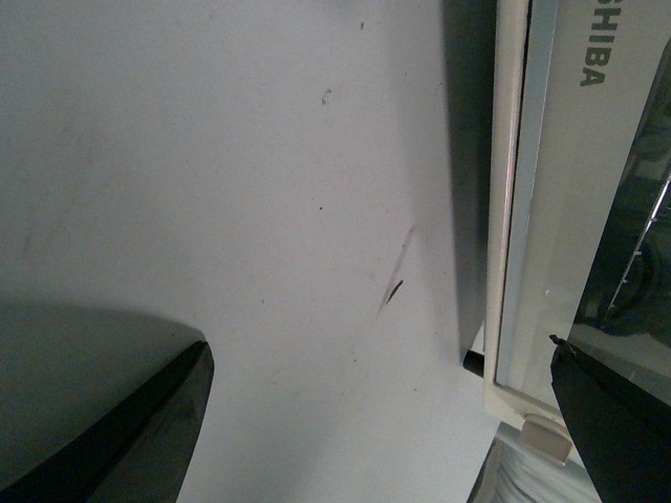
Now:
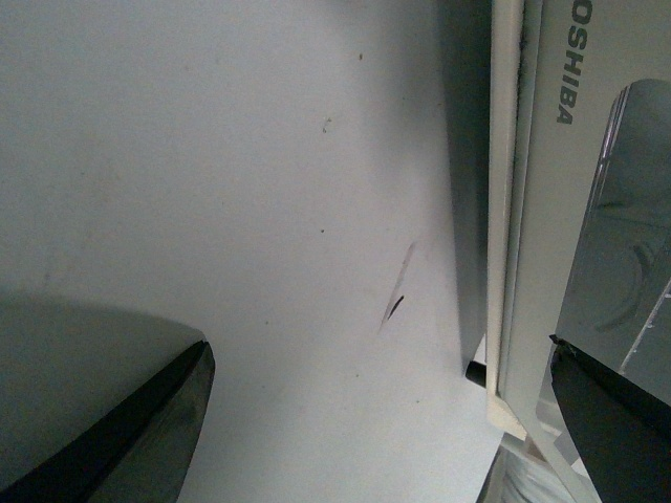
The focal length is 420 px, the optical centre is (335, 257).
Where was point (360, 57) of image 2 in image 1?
[361, 25]
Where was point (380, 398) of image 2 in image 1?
[377, 385]
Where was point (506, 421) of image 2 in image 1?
[503, 411]
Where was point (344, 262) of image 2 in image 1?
[343, 242]
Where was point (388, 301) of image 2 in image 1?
[387, 285]
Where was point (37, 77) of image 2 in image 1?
[12, 18]
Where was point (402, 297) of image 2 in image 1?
[401, 281]
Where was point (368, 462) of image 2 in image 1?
[365, 450]
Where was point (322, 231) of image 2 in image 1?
[321, 208]
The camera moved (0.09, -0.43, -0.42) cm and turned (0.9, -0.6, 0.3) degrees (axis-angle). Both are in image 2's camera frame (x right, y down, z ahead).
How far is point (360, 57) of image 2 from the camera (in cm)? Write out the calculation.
Match in image 1: (361, 25)
Lens distortion: small
With the camera's turn undone = (361, 25) rotated by (-0.9, 0.6, -0.3) degrees = (364, 33)
Parallax in y = 33 - 57 = -24 px
Pixels from centre = 33 - 257 = -224 px
Depth = (focal length · move down - pixels from centre · move ahead) / parallax = (420 · (-0.43) - (-224) · (-0.42)) / (-24) = (-180.6 - 94.08) / (-24) = -274.68 / (-24) = 11.4 cm
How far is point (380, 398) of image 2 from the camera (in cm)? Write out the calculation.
Match in image 1: (377, 385)
Lens distortion: small
With the camera's turn undone = (377, 385) rotated by (-0.9, 0.6, -0.3) degrees = (382, 392)
Parallax in y = 392 - 398 = -6 px, too small to triangulate
Depth by eye ≈ 20.5 cm
